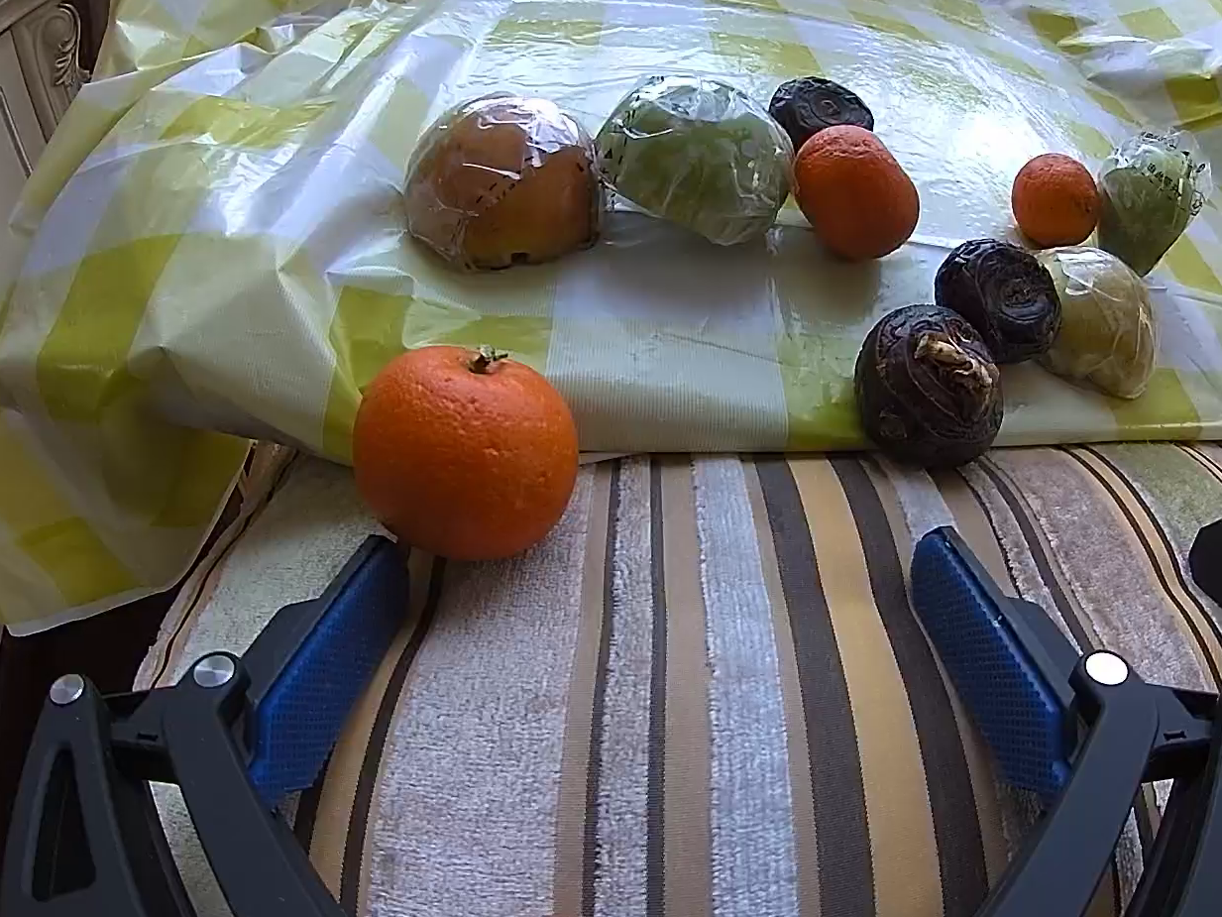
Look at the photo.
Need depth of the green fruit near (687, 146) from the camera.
14.9 cm.

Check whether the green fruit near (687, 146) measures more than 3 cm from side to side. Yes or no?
Yes.

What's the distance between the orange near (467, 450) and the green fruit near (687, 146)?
9.6 cm.

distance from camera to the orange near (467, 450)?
9.8 cm.

